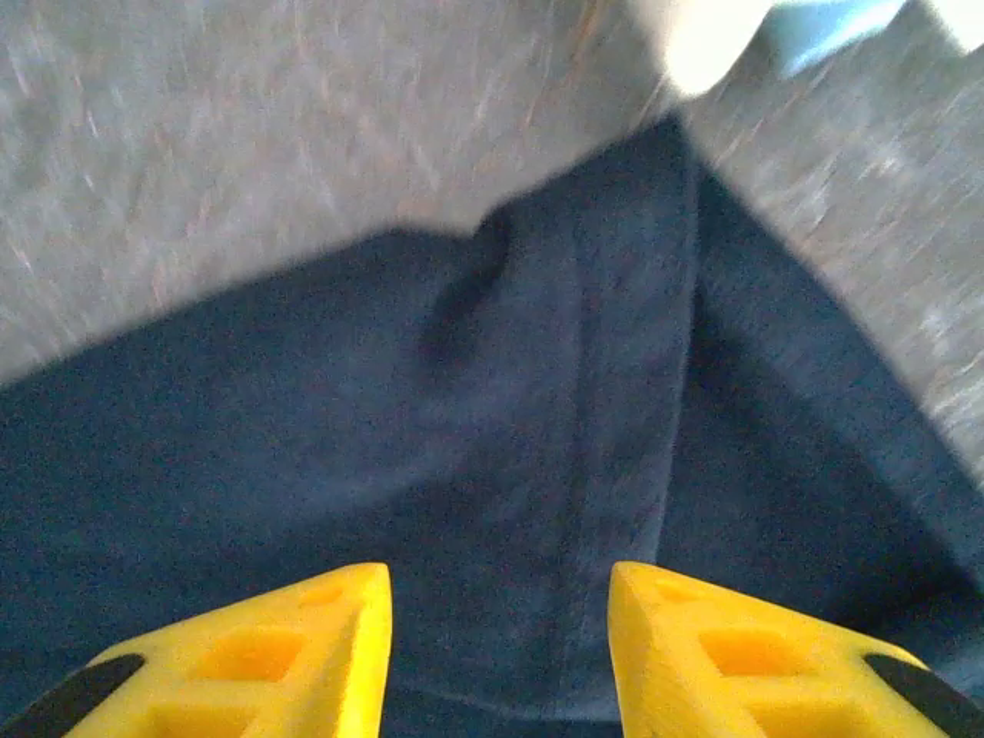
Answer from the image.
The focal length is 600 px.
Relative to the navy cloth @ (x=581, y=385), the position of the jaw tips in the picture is lower.
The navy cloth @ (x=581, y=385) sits 6.3 cm from the gripper's fingertips.
